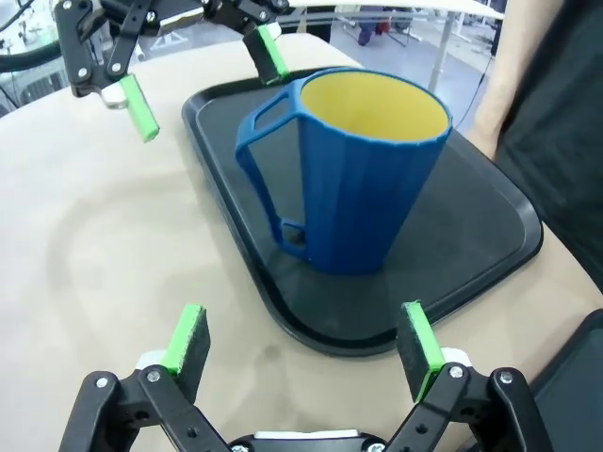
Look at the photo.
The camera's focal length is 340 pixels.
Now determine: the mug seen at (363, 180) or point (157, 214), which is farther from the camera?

point (157, 214)

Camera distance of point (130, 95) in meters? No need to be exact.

0.16

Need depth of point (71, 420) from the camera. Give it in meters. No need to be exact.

0.07

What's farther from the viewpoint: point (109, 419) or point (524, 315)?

point (524, 315)

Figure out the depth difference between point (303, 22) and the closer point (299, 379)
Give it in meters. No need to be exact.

1.09

